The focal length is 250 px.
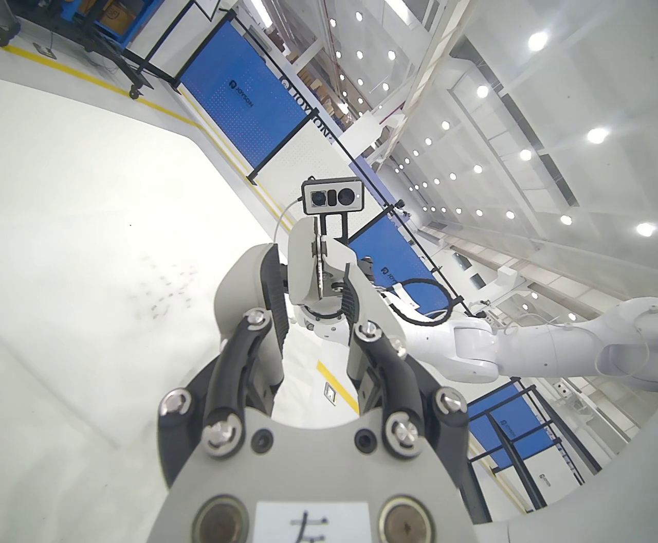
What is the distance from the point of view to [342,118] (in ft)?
21.345

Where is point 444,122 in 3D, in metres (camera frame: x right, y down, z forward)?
(2.753, -3.281, 5.237)

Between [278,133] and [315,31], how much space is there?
4.816 metres

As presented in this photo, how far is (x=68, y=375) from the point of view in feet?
0.556

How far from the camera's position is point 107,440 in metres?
0.168

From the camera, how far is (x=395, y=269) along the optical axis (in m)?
3.230

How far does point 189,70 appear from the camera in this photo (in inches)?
113.59

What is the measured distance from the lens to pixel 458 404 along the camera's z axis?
0.237 feet

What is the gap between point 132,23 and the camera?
6.769 ft

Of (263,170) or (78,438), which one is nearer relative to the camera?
(78,438)

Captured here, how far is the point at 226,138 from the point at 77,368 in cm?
365.4

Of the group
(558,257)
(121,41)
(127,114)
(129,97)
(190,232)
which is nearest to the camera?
(190,232)

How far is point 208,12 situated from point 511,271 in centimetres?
699.9

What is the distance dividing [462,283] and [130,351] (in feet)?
23.502

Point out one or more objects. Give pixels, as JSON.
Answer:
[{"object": "key", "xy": [319, 261]}]

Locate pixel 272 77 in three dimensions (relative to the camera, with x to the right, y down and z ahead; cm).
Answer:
(-55.2, -228.8, 280.4)

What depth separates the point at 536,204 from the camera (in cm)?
473.1
